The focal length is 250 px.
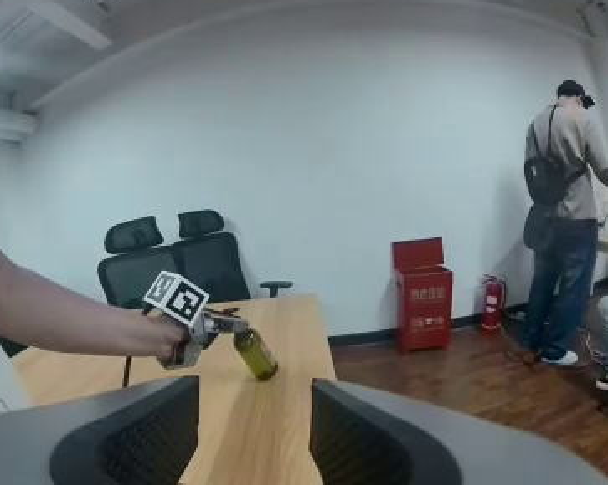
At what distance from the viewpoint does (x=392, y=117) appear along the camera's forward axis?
149.0 centimetres

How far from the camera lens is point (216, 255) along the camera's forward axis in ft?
4.691

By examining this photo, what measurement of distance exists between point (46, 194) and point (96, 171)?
1.975 feet

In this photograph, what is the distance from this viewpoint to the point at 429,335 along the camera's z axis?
1.514 metres

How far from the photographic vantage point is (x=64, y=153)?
1391 mm

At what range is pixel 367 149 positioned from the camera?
59.71 inches

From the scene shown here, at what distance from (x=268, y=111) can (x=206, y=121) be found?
0.389 metres

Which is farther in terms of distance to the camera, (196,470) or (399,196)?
(399,196)

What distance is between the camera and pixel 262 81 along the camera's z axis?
1419mm

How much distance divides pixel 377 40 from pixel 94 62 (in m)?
1.996

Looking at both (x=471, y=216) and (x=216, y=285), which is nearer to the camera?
(x=216, y=285)

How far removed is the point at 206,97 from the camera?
1415mm

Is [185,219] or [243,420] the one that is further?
[185,219]

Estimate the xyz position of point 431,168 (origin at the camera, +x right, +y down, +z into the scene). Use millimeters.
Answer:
(803, -468, 1545)

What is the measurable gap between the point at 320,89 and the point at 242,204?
854 mm

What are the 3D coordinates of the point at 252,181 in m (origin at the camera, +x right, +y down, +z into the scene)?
(-0.309, -0.377, 1.516)

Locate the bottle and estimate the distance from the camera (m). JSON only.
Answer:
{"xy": [257, 355], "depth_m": 0.458}

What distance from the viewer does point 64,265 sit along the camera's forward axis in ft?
4.977
